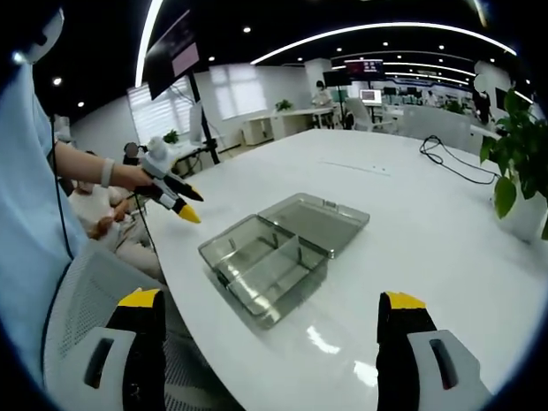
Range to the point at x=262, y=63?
446.6 centimeters

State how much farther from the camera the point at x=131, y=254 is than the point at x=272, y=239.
47.4 centimeters

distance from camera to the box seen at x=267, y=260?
22.0 centimeters

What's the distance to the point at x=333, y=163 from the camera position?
59.9 centimeters

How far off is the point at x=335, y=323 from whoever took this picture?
17.2 centimeters

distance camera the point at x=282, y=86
509.9 centimeters

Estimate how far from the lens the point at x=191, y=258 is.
31.9 centimeters

